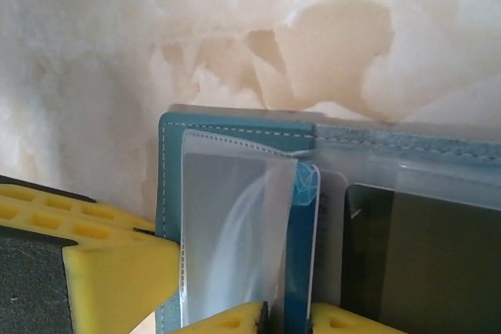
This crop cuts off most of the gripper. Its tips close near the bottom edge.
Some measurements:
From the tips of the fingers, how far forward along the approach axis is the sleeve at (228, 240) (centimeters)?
About 2.0 centimeters
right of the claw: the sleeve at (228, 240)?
No
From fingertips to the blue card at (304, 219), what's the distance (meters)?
About 0.028 meters
